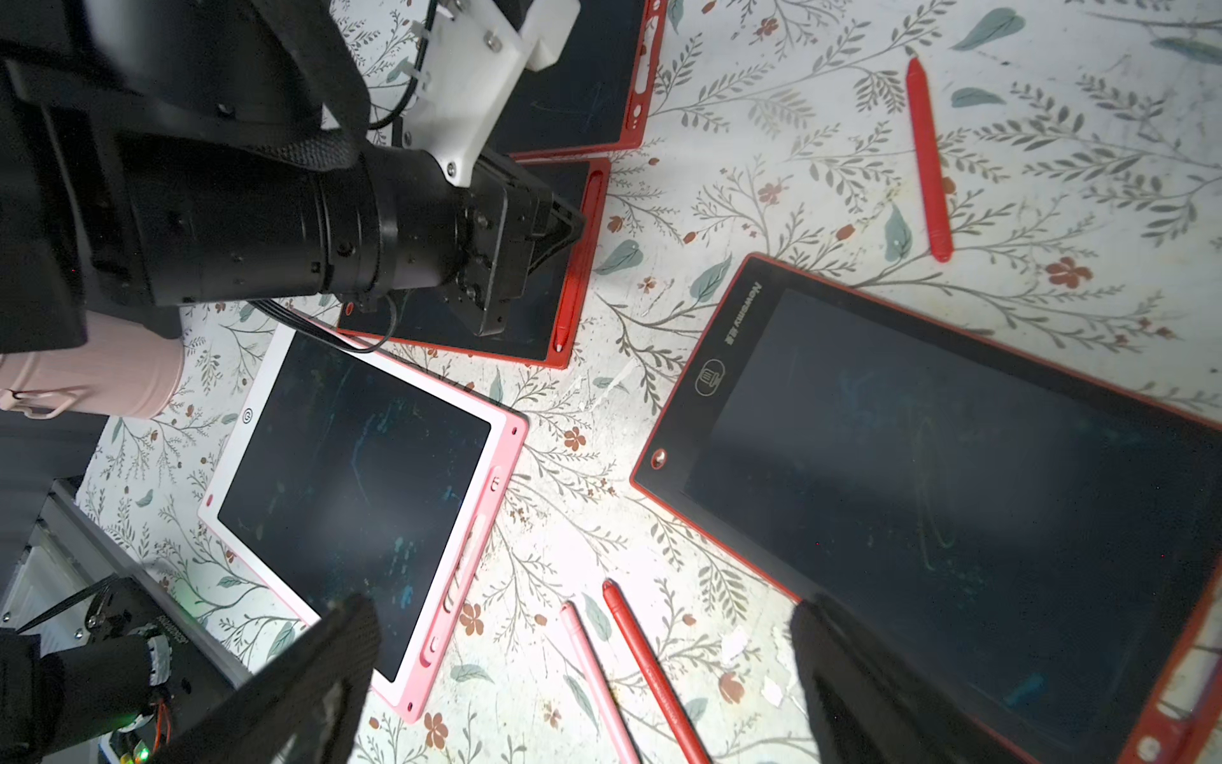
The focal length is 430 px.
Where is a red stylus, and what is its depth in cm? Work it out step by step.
Pixel: (918, 86)
Opposite edges: (912, 57), (944, 261)
Span in pixels = √((944 − 912)² + (261 − 57)²) = 206 px
Physical span ≈ 11.5 cm
Distance from the camera = focal length × physical span / span in pixels = 430 × 11.5 / 206 = 24.0 cm
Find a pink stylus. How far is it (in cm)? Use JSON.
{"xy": [587, 661], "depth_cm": 23.3}
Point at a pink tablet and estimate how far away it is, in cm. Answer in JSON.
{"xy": [354, 495], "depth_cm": 31.6}
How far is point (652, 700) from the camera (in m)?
0.22
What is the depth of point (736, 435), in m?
0.23
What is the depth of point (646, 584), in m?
0.23
